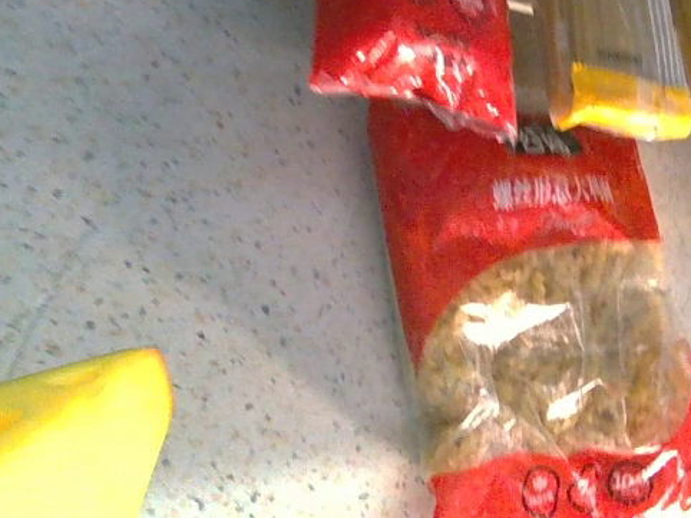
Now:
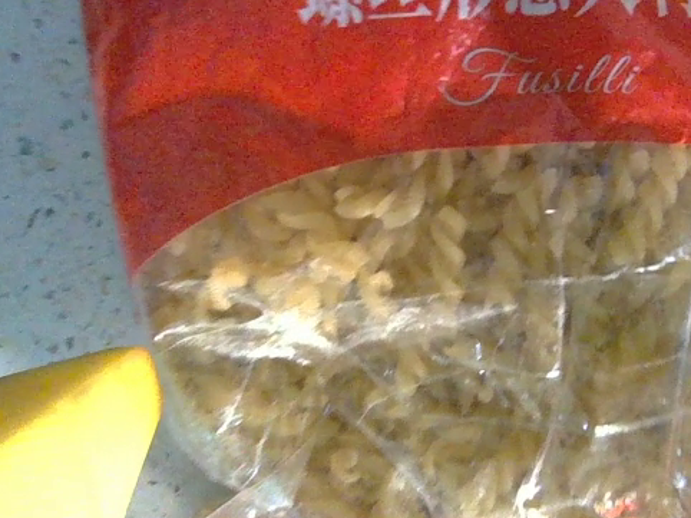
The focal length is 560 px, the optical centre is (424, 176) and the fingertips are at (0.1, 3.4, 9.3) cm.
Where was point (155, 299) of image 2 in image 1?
[450, 319]
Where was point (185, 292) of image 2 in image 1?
[461, 313]
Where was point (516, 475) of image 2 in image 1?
[576, 374]
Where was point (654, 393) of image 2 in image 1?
[612, 335]
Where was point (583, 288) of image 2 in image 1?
[585, 296]
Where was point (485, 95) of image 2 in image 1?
[547, 230]
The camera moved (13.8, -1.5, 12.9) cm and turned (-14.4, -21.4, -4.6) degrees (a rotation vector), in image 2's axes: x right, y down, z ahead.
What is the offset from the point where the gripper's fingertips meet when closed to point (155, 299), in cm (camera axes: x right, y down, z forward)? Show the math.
Same point in image 1: (450, 319)
Lens distortion: small
Without the rotation = (450, 319) rotated by (14.4, 21.4, 4.6) degrees = (663, 190)
Shift in x = 663 - 155 = 508 px
Pixels from centre = 663 - 424 = 239 px
Depth = (focal length × move right - pixels from centre × move ahead) / shift = (560 × 13.8 - 239 × 12.9) / 508 = (7728 - 3083.1) / 508 = 4644.9 / 508 = 9.1 cm
Right of the camera = (x - centre x) × depth / focal length = (155 - 424) × 9.1 / 560 = -4.4 cm
Down from the camera = (y - centre y) × depth / focal length = (299 - 176) × 9.1 / 560 = 2.0 cm
From the fingertips = (right, down, depth) - fingertips = (-4.4, 2.0, 9.1) - (0.1, 3.4, 9.3) = (-4.5, -1.4, -0.2) cm
Between the fingers? maybe
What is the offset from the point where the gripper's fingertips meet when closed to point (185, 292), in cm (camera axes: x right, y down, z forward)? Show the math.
Same point in image 1: (461, 313)
Lens distortion: small
Without the rotation = (461, 313) rotated by (14.4, 21.4, 4.6) degrees = (677, 186)
Shift in x = 677 - 185 = 492 px
Pixels from centre = 677 - 424 = 253 px
Depth = (focal length × move right - pixels from centre × move ahead) / shift = (560 × 13.8 - 253 × 12.9) / 492 = (7728 - 3263.7) / 492 = 4464.3 / 492 = 9.1 cm
Right of the camera = (x - centre x) × depth / focal length = (185 - 424) × 9.1 / 560 = -3.9 cm
Down from the camera = (y - centre y) × depth / focal length = (292 - 176) × 9.1 / 560 = 1.9 cm
From the fingertips = (right, down, depth) - fingertips = (-3.9, 1.9, 9.1) - (0.1, 3.4, 9.3) = (-4.0, -1.5, -0.2) cm
Between the fingers? maybe
